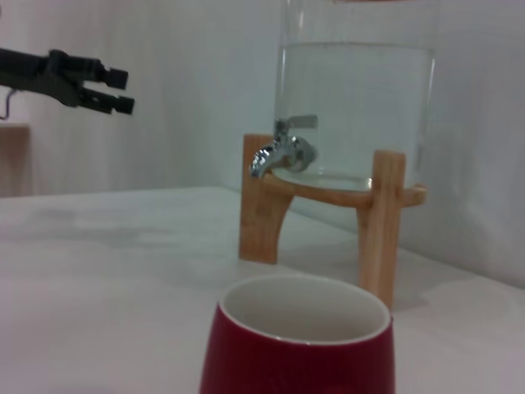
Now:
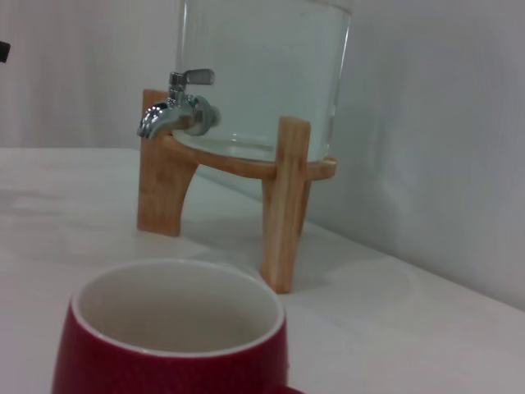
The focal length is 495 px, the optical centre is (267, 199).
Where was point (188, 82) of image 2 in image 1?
[292, 126]
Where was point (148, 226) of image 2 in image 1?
[249, 255]
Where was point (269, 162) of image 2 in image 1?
[365, 192]
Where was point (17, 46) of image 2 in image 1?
hidden
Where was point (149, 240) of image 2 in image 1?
[252, 268]
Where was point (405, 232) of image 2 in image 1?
[496, 253]
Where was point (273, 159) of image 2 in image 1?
[368, 189]
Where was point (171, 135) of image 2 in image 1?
[270, 172]
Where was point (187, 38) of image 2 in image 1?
[285, 87]
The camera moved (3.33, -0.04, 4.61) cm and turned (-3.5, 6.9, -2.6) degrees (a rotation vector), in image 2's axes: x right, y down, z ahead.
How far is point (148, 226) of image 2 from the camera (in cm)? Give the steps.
Same point in image 1: (249, 255)
Lens distortion: small
Without the rotation = (249, 255) rotated by (3.5, -6.9, 2.6) degrees = (187, 223)
Parallax in x = 187 - 148 = 39 px
Pixels from centre = 187 - 267 = -80 px
Depth = (focal length * move right - pixels from centre * move ahead) / parallax = (495 * 3.33 - (-80) * 4.61) / 39 = (1648.35 - (-368.8)) / 39 = 2017.15 / 39 = 51.7 cm
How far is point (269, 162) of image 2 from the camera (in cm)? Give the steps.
Same point in image 1: (365, 192)
Lens distortion: small
Without the rotation = (365, 192) rotated by (3.5, -6.9, 2.6) degrees = (305, 165)
Parallax in x = 305 - 269 = 36 px
Pixels from centre = 305 - 267 = 38 px
Depth = (focal length * move right - pixels from centre * move ahead) / parallax = (495 * 3.33 - 38 * 4.61) / 36 = (1648.35 - 175.18) / 36 = 1473.17 / 36 = 40.9 cm
